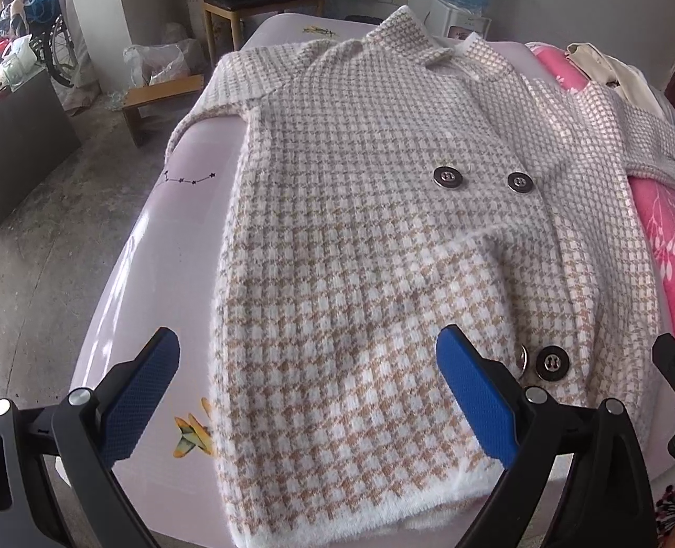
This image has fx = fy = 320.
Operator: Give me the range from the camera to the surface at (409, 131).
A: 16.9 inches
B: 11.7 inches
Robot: B: 11.7 inches
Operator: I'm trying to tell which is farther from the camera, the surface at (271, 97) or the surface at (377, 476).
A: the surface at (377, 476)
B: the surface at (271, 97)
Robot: B: the surface at (271, 97)
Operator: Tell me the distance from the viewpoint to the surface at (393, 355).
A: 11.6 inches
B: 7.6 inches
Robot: B: 7.6 inches
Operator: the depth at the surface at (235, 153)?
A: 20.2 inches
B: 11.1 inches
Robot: B: 11.1 inches
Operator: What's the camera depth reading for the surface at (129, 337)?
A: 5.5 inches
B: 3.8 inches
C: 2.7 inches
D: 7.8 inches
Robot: D: 7.8 inches
